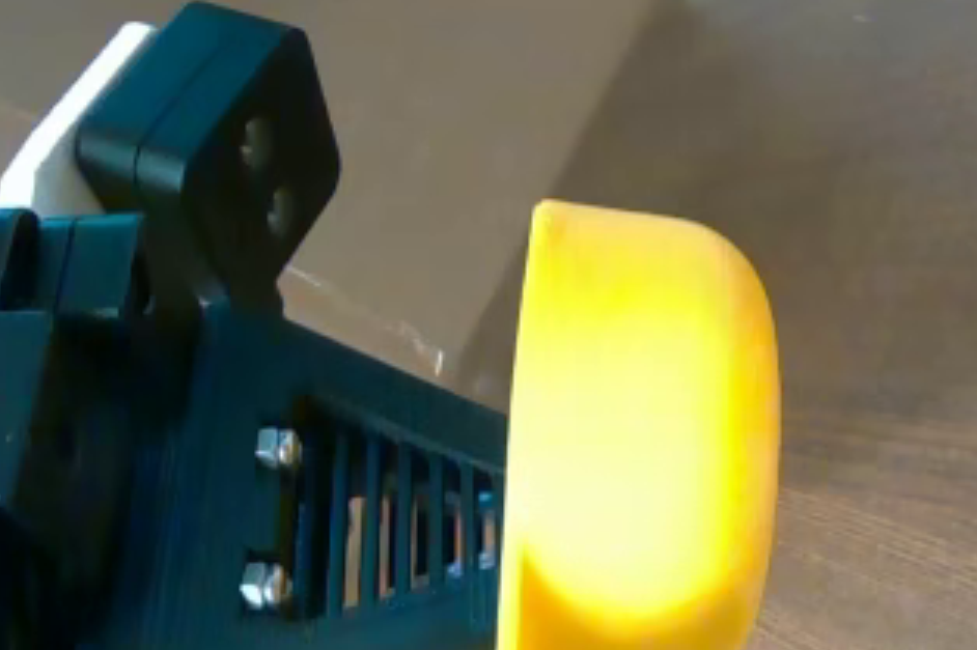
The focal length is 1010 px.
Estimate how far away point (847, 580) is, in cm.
36.0
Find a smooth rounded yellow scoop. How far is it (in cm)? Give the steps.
Position in the image: (642, 408)
Endpoints: (509, 479), (773, 497)
Span in the image = √((773 − 509)² + (497 − 479)²) = 265 px
Physical span ≈ 2.6 cm
Distance from the camera = focal length × physical span / span in the image = 1010 × 2.6 / 265 = 9.9 cm
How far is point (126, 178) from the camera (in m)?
0.17
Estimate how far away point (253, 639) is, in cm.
12.8
